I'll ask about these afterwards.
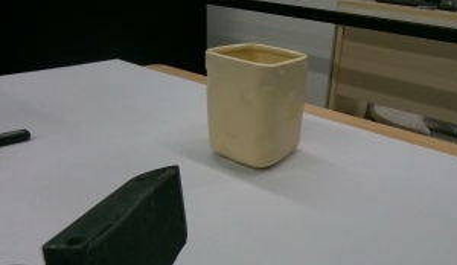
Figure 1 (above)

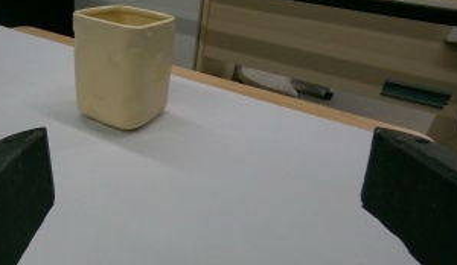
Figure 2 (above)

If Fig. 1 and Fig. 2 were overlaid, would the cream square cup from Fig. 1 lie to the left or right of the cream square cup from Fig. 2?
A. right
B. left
A

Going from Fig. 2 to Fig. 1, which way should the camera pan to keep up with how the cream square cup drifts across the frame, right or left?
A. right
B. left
A

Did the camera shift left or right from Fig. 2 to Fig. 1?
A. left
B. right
A

